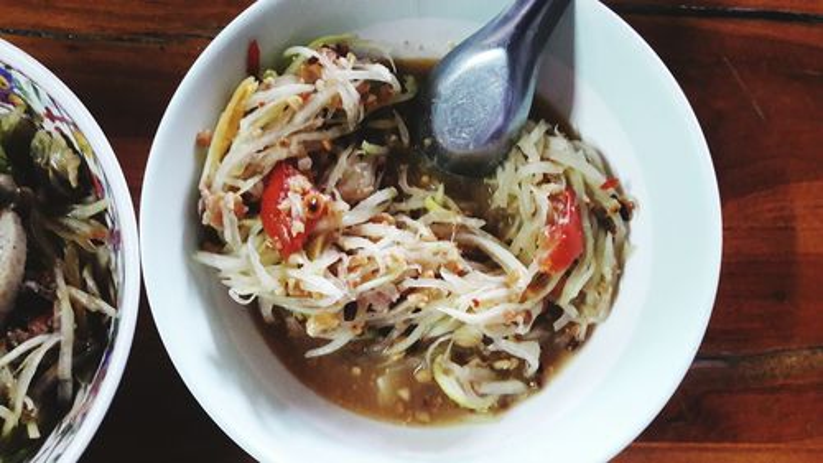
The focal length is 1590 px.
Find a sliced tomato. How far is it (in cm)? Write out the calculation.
Location: (282, 210)
Opposite edges: (288, 163), (290, 254)
Span in the image = √((290 − 288)² + (254 − 163)²) = 91 px
Physical span ≈ 3.1 cm
Depth = focal length × physical span ÷ span in the image = 1590 × 3.1 ÷ 91 = 54.2 cm
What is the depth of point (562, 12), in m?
0.545
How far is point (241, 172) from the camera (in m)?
0.544
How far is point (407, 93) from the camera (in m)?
0.570
